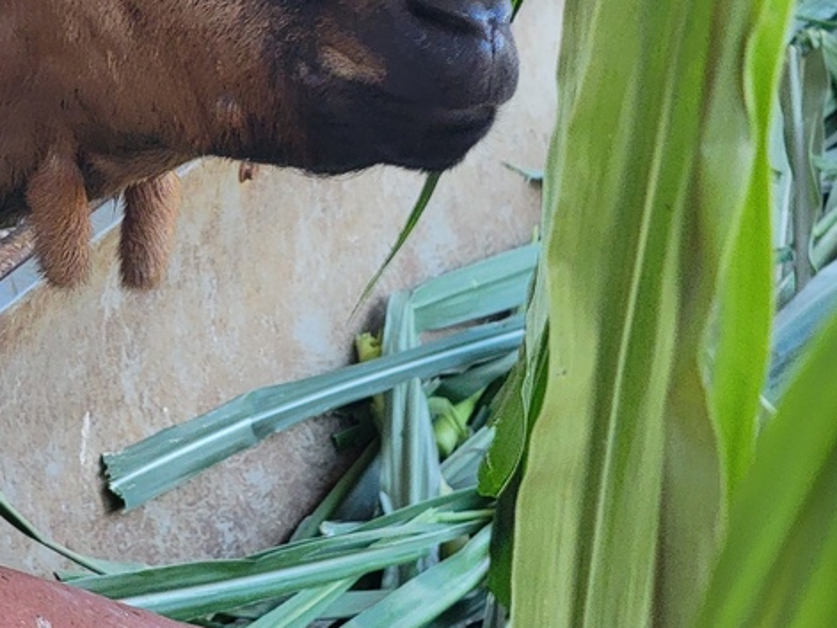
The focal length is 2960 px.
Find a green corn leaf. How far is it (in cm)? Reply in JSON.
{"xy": [286, 413], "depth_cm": 135.4}
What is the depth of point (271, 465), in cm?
137.6
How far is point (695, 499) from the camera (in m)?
0.839
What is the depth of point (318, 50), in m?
1.107
